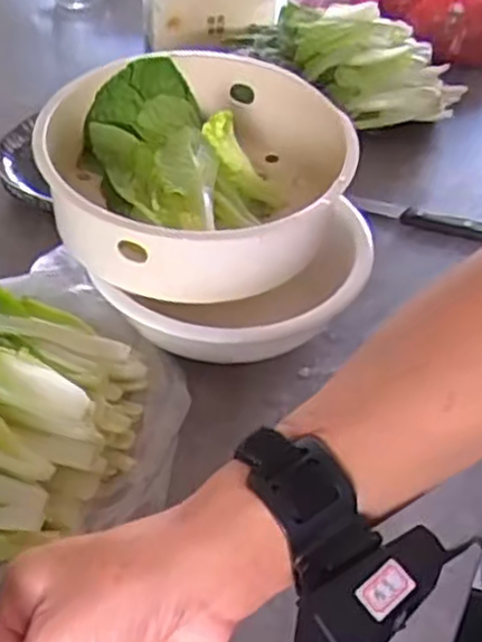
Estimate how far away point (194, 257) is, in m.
0.49
